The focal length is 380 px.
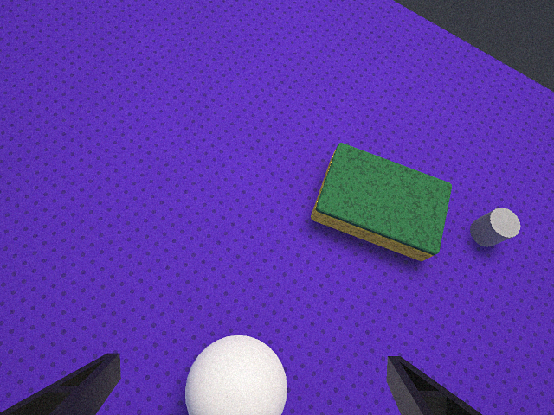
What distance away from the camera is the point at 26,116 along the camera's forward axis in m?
0.344

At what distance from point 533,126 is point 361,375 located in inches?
12.56

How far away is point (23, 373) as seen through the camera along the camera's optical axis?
0.271 metres

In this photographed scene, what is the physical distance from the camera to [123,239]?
31.3cm

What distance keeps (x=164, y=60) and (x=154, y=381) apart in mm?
295

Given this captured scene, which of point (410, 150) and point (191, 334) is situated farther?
point (410, 150)

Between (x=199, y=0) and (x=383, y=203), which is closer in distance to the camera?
(x=383, y=203)

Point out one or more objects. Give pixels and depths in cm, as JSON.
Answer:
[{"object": "ball", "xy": [236, 379], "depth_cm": 22.5}, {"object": "sponge", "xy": [383, 202], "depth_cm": 31.9}, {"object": "cap", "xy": [495, 227], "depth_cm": 32.1}]

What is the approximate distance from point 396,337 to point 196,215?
19.5 cm

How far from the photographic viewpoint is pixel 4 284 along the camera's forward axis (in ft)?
0.955

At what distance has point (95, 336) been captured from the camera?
11.21 inches

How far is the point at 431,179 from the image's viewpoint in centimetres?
33.3

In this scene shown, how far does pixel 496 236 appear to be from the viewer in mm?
324

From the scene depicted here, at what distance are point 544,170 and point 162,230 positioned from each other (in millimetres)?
378

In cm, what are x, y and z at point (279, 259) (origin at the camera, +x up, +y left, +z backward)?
(-4.4, -0.2, -32.1)

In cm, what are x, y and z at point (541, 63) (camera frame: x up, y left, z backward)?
(26.7, -49.0, -70.4)

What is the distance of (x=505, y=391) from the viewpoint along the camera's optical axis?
0.994 ft

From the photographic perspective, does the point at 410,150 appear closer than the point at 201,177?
No
